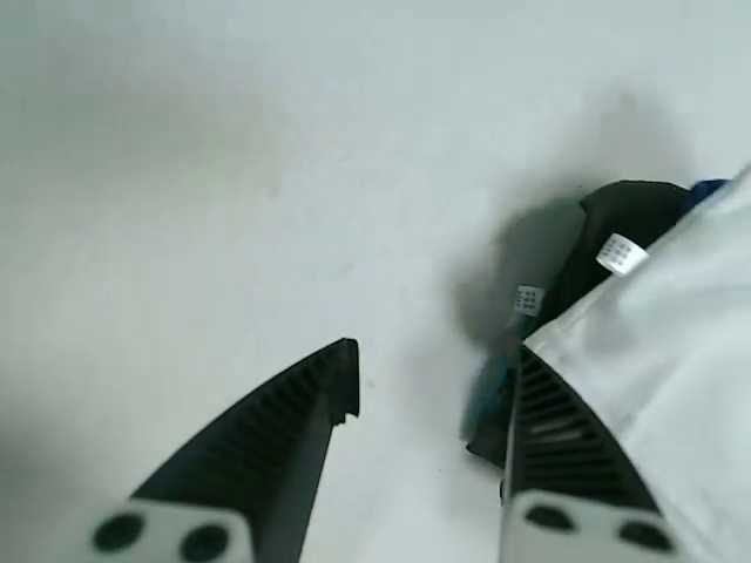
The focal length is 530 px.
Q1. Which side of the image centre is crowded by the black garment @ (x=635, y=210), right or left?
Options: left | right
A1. right

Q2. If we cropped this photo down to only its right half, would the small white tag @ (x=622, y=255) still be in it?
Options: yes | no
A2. yes

